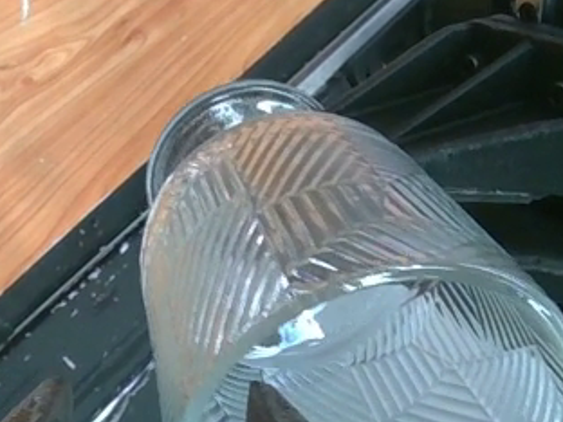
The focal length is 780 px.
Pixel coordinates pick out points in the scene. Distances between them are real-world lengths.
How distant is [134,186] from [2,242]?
0.284 ft

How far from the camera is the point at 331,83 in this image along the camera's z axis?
1.782ft

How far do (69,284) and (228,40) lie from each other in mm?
181

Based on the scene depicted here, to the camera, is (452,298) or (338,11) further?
(338,11)

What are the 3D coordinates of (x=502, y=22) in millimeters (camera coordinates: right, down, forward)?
(54, -47, 213)

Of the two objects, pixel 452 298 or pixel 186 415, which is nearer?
pixel 186 415

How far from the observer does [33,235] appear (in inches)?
15.66

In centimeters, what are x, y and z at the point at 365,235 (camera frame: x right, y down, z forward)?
(1.3, 0.4, 13.2)

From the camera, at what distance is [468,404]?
0.499 ft

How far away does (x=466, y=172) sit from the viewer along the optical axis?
0.601ft

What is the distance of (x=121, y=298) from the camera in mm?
431

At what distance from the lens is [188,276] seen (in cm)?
14.0

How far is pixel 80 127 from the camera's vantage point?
1.380ft

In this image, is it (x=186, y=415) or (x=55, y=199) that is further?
(x=55, y=199)

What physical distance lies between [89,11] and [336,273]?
0.34 metres

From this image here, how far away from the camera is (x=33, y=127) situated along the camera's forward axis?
40.2cm

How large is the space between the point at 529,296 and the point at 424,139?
0.07 metres
